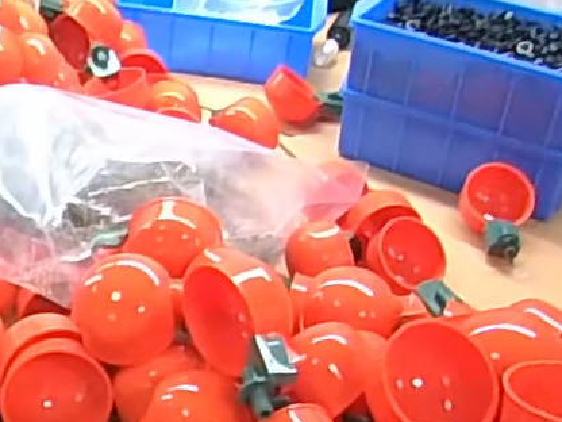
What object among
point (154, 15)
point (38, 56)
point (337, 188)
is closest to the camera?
point (337, 188)

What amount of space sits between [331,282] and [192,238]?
101 mm

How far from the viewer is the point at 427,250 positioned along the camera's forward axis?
0.767 meters

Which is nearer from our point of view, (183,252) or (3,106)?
(183,252)

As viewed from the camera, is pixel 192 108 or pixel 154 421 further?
pixel 192 108

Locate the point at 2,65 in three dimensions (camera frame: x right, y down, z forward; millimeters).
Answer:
(-259, -135, 830)

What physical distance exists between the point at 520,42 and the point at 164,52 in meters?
0.404

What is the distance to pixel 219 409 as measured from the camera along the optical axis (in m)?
0.458

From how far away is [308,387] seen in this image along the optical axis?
47.8 centimetres

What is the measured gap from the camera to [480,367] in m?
0.462

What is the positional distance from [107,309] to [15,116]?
24.7 cm

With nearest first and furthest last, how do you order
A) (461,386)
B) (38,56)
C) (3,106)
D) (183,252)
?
(461,386) → (183,252) → (3,106) → (38,56)

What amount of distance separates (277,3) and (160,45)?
176mm

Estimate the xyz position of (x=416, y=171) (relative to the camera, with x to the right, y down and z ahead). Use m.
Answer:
(0.134, -0.039, 0.900)

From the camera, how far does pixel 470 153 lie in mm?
873

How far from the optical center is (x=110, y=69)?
0.900 m

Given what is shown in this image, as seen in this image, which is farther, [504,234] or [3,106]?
[504,234]

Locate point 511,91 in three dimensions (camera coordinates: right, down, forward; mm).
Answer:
(210, -109, 838)

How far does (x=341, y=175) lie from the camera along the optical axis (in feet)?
2.574

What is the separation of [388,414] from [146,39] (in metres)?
0.678

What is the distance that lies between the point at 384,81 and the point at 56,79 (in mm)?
324

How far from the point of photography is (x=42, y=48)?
2.897 feet

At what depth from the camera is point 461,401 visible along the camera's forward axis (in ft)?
1.525
